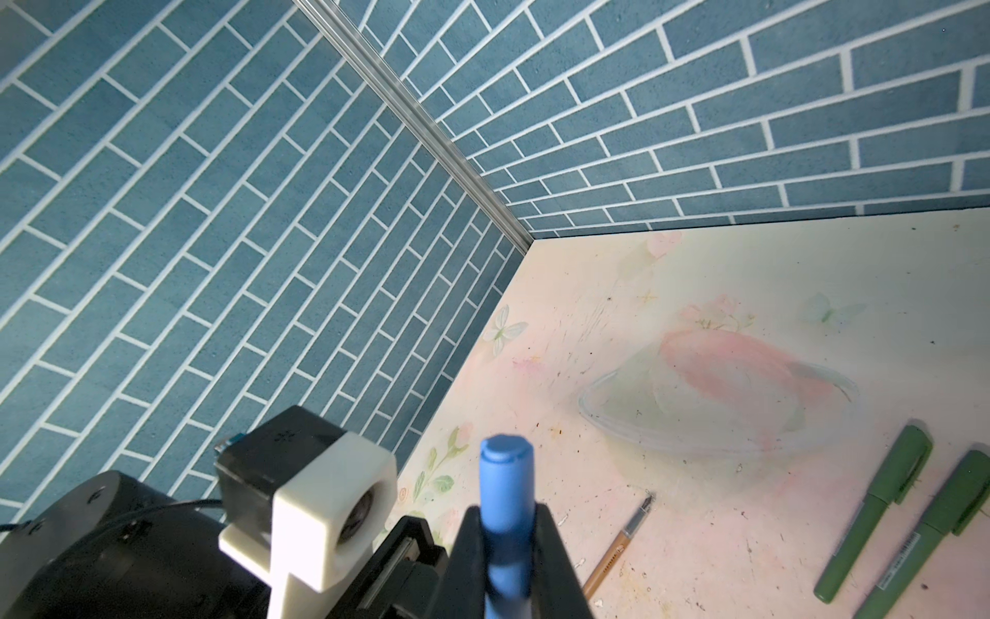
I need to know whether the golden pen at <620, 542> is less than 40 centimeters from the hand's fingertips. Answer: Yep
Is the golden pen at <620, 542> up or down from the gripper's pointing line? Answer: Down
